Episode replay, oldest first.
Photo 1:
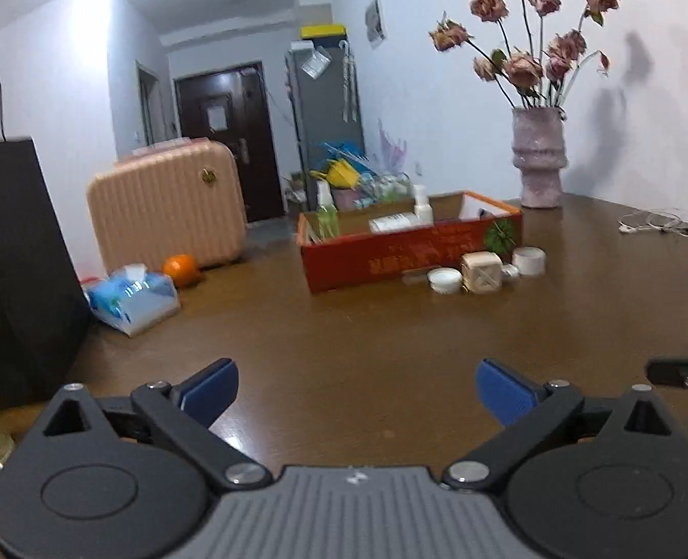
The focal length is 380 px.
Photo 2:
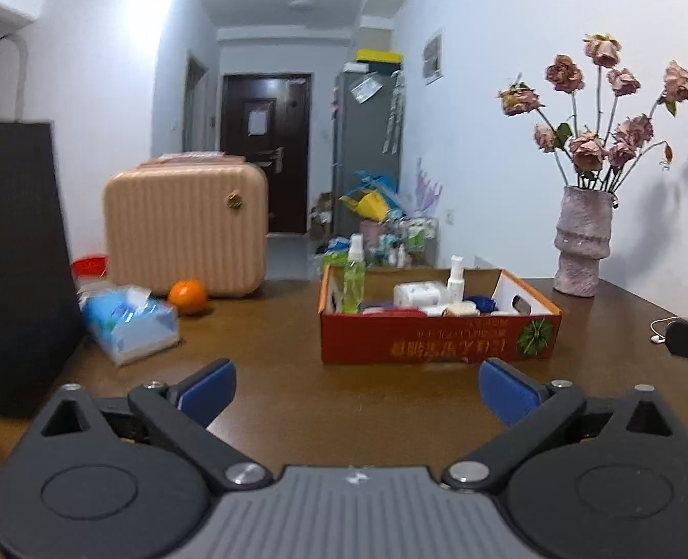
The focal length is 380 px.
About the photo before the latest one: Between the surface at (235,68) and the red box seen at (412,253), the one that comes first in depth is the red box seen at (412,253).
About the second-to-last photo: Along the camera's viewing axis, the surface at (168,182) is 64 cm out.
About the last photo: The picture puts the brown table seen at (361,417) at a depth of 38 cm.
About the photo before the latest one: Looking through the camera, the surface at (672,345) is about 27 cm away.
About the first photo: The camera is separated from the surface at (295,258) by 70 cm.
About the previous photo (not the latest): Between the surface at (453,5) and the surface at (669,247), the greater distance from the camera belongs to the surface at (453,5).
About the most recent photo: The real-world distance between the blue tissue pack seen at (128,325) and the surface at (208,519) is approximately 47 cm.
